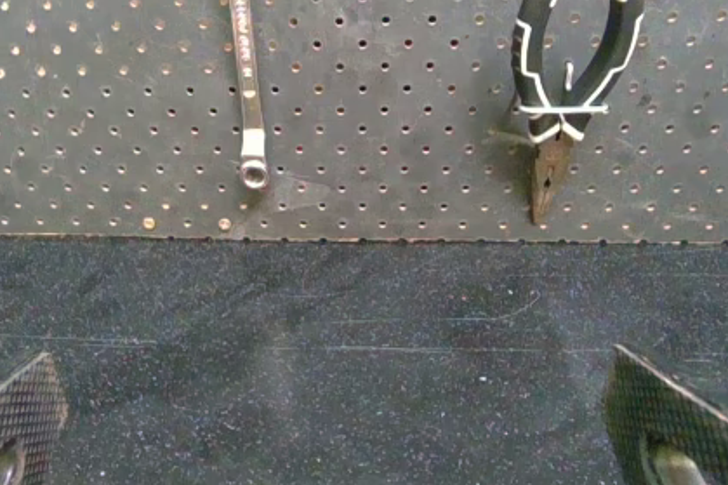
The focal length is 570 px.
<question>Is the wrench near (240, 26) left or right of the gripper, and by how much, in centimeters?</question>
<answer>6.0 left</answer>
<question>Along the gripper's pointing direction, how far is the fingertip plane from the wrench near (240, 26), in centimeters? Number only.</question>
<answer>24.6</answer>
